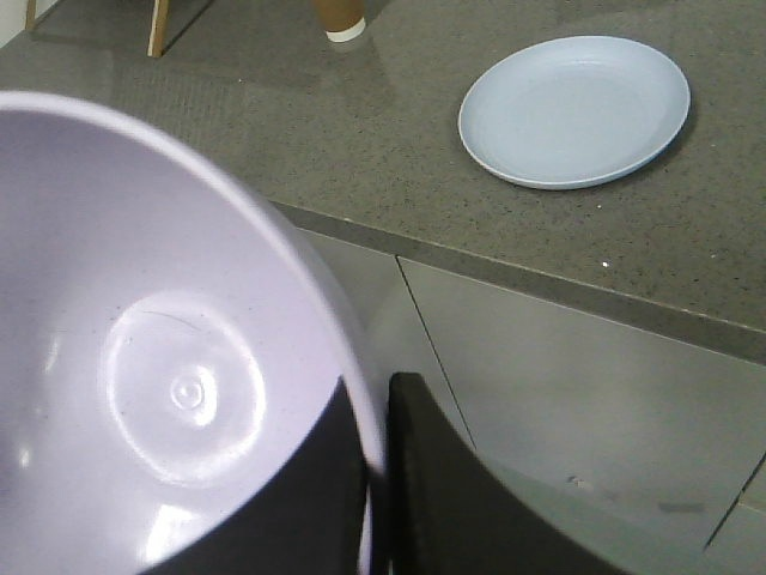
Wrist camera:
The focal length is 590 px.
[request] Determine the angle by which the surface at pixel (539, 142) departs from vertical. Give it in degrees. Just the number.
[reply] 89
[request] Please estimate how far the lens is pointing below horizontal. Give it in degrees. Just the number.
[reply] 51
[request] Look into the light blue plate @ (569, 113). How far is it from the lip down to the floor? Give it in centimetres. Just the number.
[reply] 2.2
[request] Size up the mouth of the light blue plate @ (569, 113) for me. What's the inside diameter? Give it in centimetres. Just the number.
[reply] 20.7
